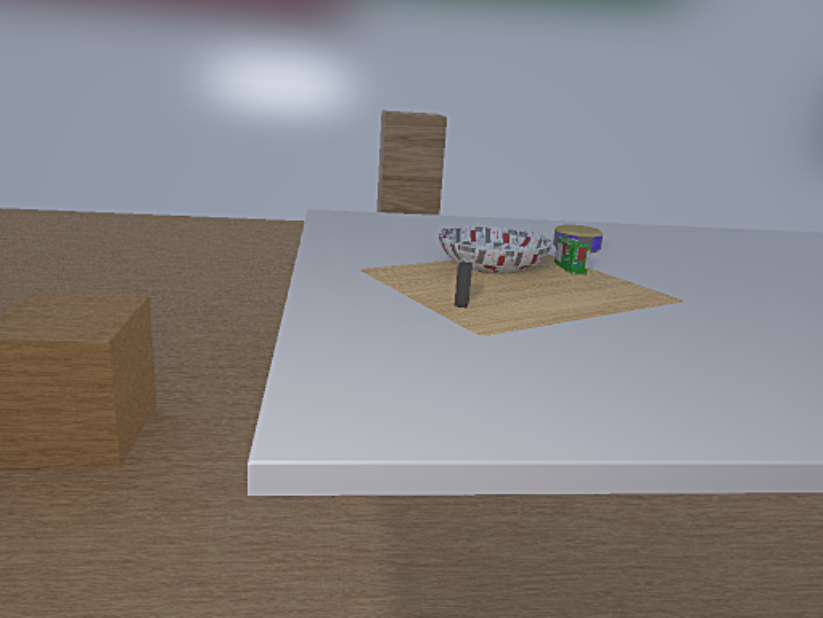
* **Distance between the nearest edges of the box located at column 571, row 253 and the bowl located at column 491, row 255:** 3 centimeters
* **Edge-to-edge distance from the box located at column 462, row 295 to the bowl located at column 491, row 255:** 11 centimeters
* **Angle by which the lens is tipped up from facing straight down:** 72 deg
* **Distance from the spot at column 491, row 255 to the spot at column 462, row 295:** 14 centimeters
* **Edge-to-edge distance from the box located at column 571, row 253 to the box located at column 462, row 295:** 24 centimeters
